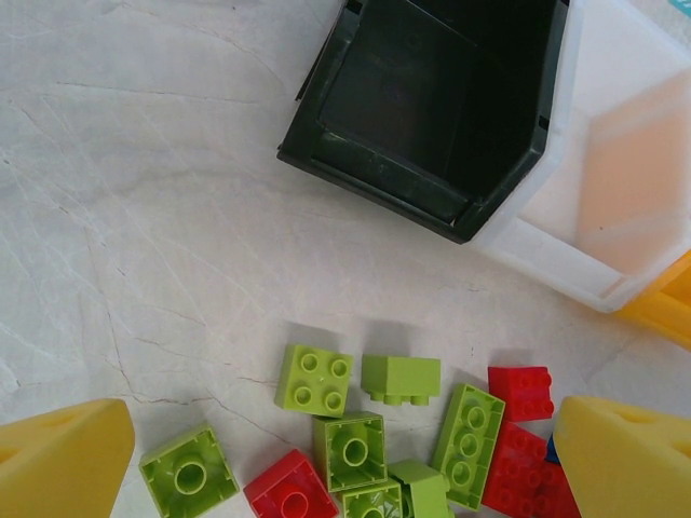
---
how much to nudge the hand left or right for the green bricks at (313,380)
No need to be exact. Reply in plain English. 13 mm to the left, more or less.
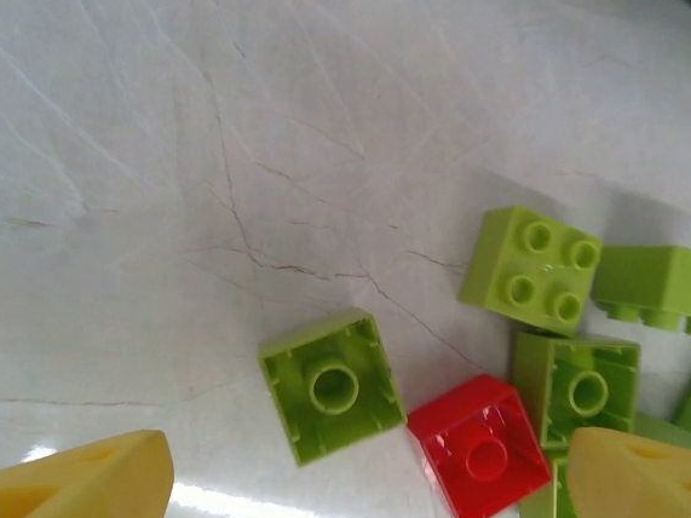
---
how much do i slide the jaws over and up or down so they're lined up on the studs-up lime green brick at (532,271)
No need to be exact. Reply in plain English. I'd say 49 mm to the right and 12 mm up.
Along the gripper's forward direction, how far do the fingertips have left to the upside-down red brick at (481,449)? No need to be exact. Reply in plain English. Roughly 33 mm.
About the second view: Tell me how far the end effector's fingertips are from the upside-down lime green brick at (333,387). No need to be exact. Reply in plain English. Close to 41 mm.
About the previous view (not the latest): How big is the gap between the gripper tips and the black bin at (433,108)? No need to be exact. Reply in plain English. My estimate: 252 mm.
